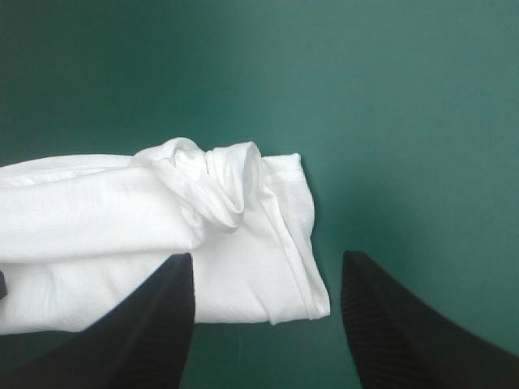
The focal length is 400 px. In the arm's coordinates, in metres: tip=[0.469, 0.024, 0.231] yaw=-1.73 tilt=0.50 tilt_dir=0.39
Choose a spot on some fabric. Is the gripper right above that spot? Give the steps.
Fabric: at (91, 223)
Spot straight below the gripper: (321, 238)
Gap right in the picture ≈ -0.146 m
Gap up in the picture ≈ 0.008 m
Picture right, in the arm's axes = (cos(yaw), sin(yaw)) = (cos(-1.73), sin(-1.73)) = (-0.159, -0.987)
Picture up, in the arm's axes = (-sin(yaw), cos(yaw)) = (0.987, -0.159)
Move = gap right × picture right + gap up × picture up = -0.146 × (-0.159, -0.987) + 0.008 × (0.987, -0.159) = (0.031, 0.143) m
New position = tip + move = (0.469, 0.024) + (0.031, 0.143) = (0.500, 0.167) m
Distance to move = √(0.031² + 0.143²) = 0.146 m
Lined up (within 0.02 m)? 0.146 ≥ 0.02, so no
